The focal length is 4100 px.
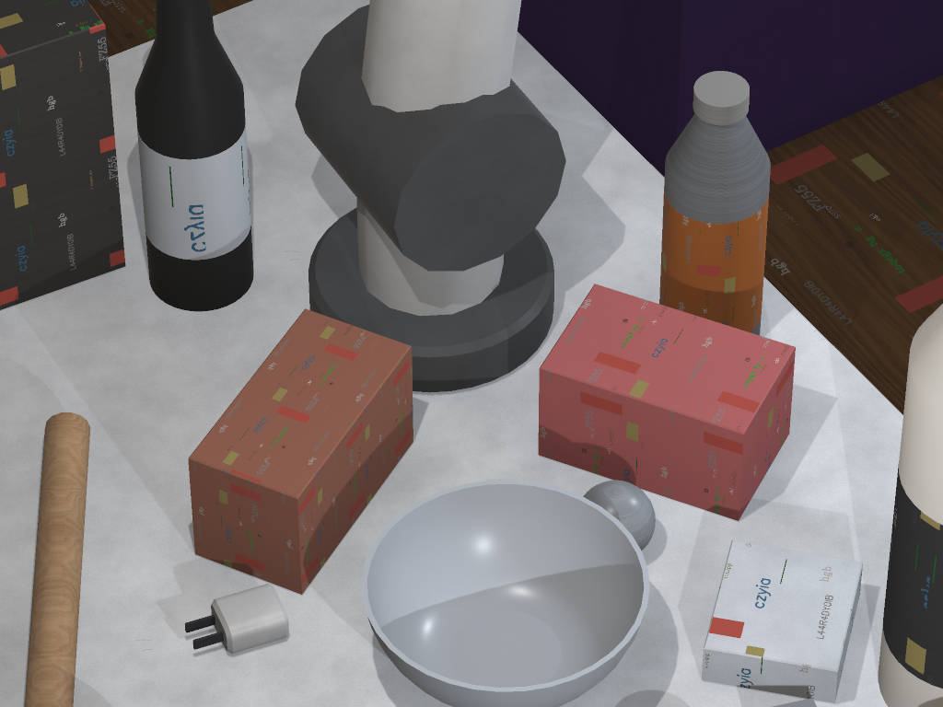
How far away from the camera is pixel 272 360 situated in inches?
86.46

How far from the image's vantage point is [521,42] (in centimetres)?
250.3

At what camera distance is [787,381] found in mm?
2220

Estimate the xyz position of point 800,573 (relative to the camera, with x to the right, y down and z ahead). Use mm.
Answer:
(172, 115, 2150)

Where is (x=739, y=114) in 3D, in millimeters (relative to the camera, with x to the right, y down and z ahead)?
(144, -128, 2195)

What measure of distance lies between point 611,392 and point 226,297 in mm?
262

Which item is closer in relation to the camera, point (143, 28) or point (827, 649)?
point (827, 649)

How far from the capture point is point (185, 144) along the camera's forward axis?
7.364ft

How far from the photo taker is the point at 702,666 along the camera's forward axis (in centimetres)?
213.8

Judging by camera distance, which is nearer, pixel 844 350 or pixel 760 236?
pixel 760 236

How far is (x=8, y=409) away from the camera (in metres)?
2.276

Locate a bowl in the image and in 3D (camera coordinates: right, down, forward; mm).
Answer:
[505,594], at (18, 127, 2167)

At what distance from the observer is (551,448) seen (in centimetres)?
224.0

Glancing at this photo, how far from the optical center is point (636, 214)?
7.841ft

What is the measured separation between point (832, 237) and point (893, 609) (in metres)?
1.463

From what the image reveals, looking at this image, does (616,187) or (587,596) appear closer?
(587,596)

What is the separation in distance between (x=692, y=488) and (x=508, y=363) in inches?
5.53

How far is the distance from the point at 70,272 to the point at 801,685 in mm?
507
